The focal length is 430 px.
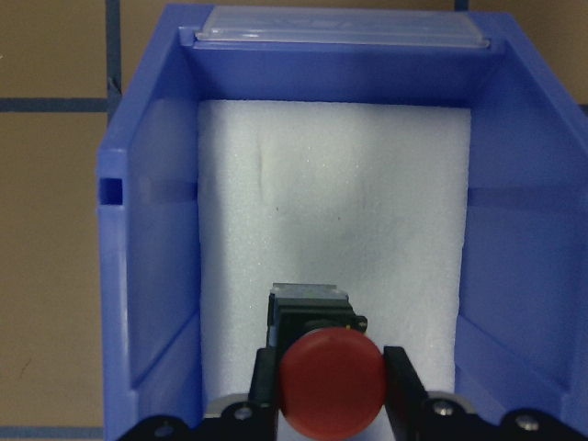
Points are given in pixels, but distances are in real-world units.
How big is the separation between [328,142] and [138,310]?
152mm

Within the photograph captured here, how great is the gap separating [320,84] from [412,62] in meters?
0.05

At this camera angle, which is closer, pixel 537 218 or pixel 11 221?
pixel 537 218

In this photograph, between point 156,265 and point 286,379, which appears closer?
point 286,379

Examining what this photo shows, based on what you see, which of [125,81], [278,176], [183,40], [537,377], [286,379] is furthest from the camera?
[125,81]

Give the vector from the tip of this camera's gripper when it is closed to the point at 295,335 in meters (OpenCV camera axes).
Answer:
(-0.013, -0.011, 0.015)

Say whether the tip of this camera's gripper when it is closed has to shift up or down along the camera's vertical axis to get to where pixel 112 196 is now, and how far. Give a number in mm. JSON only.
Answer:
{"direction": "up", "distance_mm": 67}

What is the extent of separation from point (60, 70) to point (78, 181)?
0.251 feet

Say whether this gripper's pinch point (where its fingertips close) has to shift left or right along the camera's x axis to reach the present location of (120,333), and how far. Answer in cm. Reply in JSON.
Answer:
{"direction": "left", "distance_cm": 8.2}

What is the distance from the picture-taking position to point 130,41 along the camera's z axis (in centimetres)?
29.1

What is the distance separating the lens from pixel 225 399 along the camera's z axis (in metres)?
0.12

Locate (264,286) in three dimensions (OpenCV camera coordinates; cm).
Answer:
(-2.1, 4.1, 27.2)

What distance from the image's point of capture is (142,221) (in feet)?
0.60

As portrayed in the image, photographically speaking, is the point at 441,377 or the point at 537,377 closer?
the point at 537,377

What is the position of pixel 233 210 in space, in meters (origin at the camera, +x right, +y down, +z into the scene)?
(-0.040, -0.007, 0.269)

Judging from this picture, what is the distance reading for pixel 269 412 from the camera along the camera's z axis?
117 millimetres

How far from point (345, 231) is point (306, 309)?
0.329 ft

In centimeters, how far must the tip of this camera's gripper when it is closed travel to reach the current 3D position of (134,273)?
8.9

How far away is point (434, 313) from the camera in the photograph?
0.910 ft

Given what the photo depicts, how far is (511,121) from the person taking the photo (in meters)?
0.22

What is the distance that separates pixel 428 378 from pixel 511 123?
16.7 cm

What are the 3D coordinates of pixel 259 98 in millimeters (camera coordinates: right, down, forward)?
(-23, -78, 269)

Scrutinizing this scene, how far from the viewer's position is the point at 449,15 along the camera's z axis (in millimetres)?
248

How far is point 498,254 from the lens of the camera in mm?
232

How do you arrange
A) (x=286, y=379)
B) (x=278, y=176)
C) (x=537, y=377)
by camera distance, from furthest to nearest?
(x=278, y=176), (x=537, y=377), (x=286, y=379)

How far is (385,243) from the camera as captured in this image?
273 mm

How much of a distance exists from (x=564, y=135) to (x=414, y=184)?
9.9 centimetres
